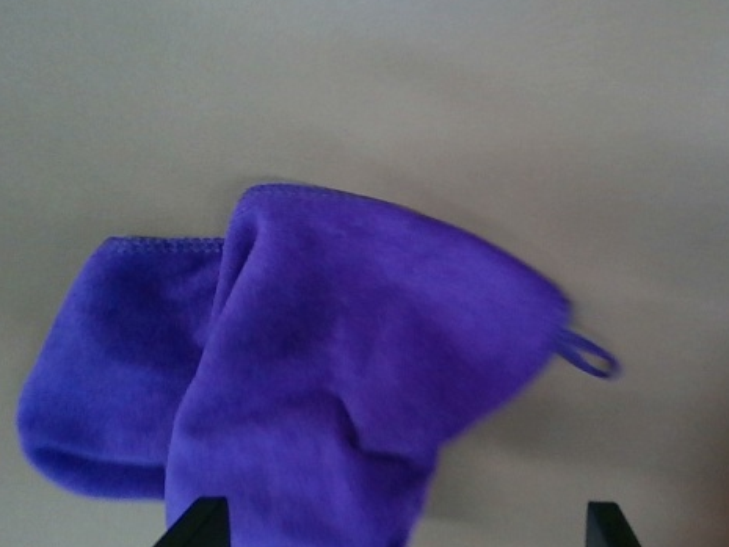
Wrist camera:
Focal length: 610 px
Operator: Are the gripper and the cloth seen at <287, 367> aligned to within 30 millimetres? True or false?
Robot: False
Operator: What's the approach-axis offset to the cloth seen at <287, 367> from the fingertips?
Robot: ~76 millimetres
